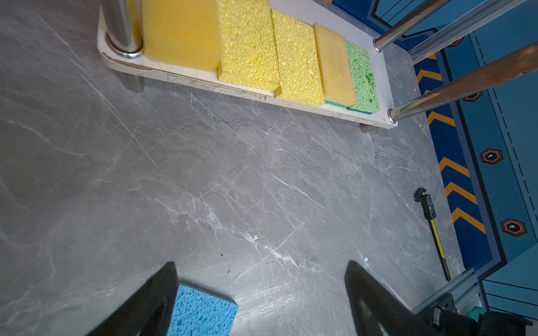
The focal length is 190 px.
If a scanner moves across this frame right to left, which of the green sponge at column 367, row 104 or the blue sponge at column 204, row 313 gets scanned earlier?
the green sponge
Setting something down next to the blue sponge at column 204, row 313 but not between the green sponge at column 367, row 104 and the blue sponge at column 204, row 313, which side of the blue sponge at column 204, row 313 should it go, right or left?
left
If the green sponge at column 367, row 104 gets picked up only if it is not closer to the camera than the blue sponge at column 204, row 313, does the green sponge at column 367, row 104 get picked up?
yes
